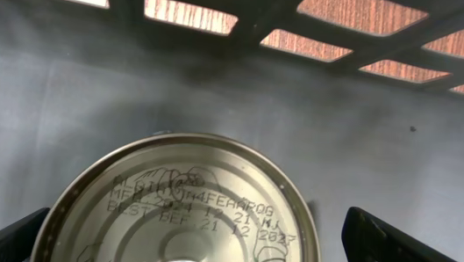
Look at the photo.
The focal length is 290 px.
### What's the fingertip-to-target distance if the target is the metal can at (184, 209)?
Approx. 19 millimetres.

